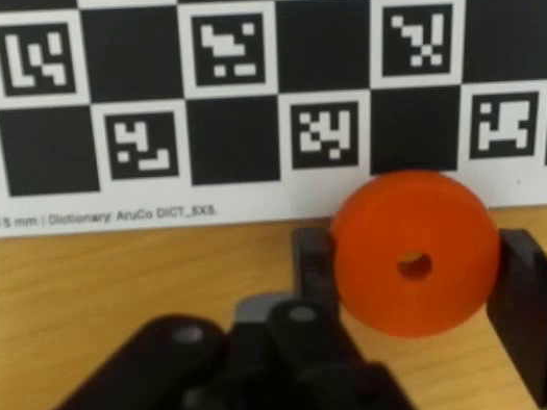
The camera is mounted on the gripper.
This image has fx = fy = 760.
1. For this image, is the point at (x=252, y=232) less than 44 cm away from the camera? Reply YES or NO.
YES
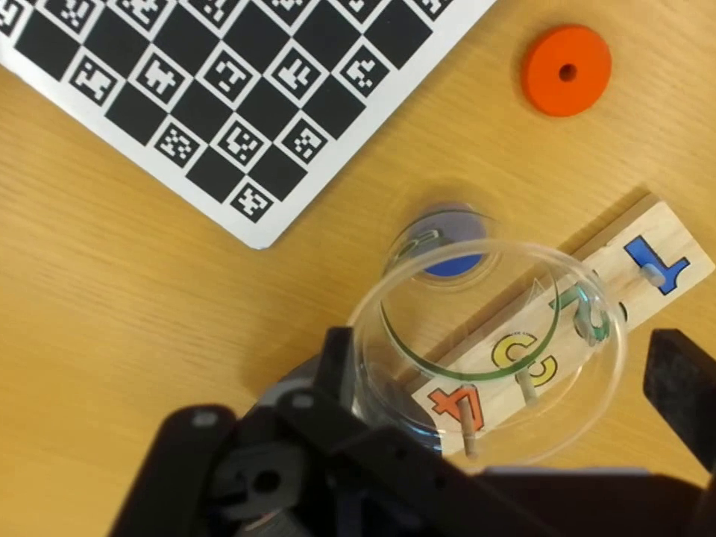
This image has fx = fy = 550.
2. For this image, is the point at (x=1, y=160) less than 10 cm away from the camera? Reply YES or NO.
NO
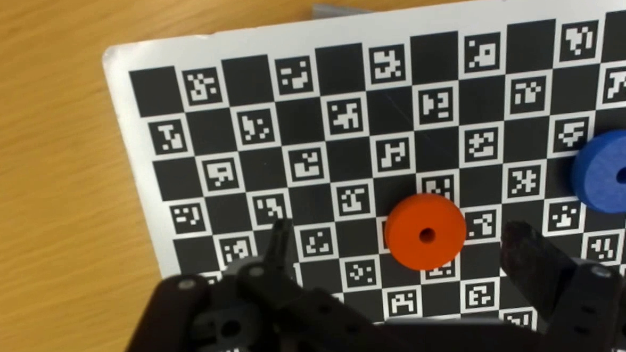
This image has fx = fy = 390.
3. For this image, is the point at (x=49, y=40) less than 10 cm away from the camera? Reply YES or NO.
NO
